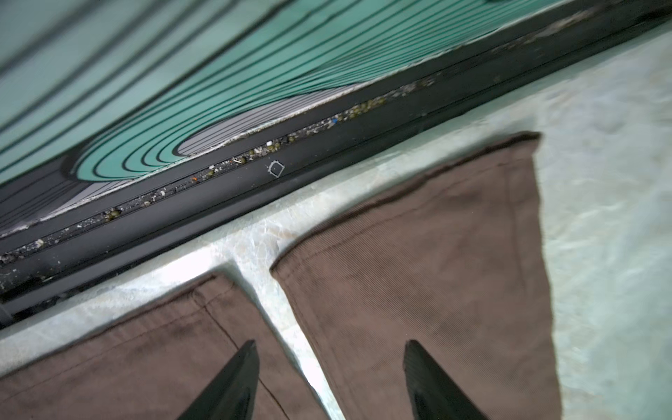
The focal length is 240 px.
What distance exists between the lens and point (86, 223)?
0.193 metres

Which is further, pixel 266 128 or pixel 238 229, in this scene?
pixel 266 128

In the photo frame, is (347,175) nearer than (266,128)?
Yes

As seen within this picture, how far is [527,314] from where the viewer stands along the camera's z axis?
0.228 meters

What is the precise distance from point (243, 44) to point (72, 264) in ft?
0.778

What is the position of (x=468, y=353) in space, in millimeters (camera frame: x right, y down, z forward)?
(133, 124, 227)

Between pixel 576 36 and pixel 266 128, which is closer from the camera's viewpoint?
pixel 266 128

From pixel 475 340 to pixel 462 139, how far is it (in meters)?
0.176

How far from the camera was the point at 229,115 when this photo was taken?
0.133 m

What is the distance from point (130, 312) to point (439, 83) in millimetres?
298

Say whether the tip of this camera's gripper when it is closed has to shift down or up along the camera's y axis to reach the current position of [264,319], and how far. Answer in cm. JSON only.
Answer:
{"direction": "down", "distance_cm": 2.4}

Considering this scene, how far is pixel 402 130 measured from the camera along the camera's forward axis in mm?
212

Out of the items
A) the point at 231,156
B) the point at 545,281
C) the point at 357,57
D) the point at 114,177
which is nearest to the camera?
the point at 357,57

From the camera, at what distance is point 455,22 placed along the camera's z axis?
134mm

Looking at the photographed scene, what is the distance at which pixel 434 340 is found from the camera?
0.708ft

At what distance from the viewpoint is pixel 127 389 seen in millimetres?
176

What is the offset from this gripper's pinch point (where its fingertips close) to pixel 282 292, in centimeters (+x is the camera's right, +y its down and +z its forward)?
(-3.6, 0.4, 8.4)

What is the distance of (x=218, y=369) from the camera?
0.185 meters

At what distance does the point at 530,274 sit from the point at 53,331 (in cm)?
37.6

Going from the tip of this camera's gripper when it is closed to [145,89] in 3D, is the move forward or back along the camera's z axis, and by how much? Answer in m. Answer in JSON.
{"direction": "back", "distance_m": 0.022}

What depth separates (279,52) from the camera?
84 millimetres

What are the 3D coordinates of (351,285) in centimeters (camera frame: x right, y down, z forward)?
(1.6, 5.2, 18.7)

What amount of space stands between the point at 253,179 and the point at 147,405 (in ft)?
0.604

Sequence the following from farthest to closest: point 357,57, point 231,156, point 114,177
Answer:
1. point 231,156
2. point 114,177
3. point 357,57

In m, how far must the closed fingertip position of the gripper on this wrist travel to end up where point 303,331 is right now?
0.102

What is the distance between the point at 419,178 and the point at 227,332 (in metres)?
0.181

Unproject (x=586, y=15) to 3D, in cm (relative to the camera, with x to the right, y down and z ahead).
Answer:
(24.1, -17.6, 22.2)
